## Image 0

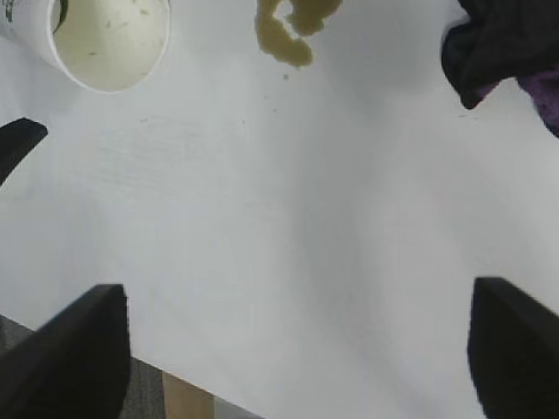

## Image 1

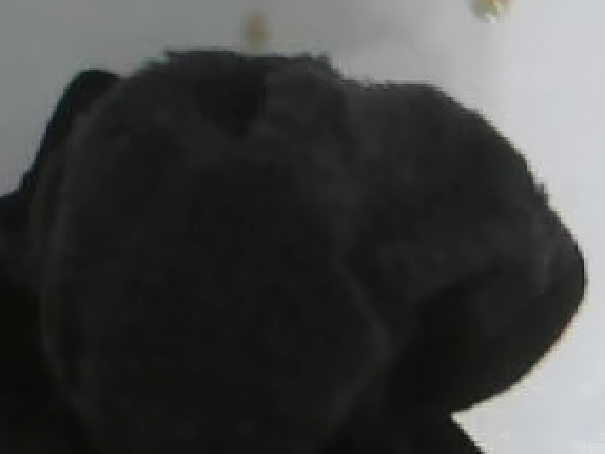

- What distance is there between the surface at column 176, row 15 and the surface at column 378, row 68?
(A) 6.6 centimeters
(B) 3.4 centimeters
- (B) 3.4 centimeters
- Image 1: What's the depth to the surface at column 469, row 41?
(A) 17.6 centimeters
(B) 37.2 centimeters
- (A) 17.6 centimeters
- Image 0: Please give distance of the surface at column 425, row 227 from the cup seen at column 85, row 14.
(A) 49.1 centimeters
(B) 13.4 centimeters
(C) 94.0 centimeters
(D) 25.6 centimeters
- (D) 25.6 centimeters
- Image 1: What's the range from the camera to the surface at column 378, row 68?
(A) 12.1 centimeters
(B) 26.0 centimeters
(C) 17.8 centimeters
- (C) 17.8 centimeters
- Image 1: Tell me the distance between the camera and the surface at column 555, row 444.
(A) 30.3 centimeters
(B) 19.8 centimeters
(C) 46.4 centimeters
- (B) 19.8 centimeters
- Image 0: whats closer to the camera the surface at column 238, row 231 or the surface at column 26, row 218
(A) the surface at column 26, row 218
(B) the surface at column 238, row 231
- (B) the surface at column 238, row 231
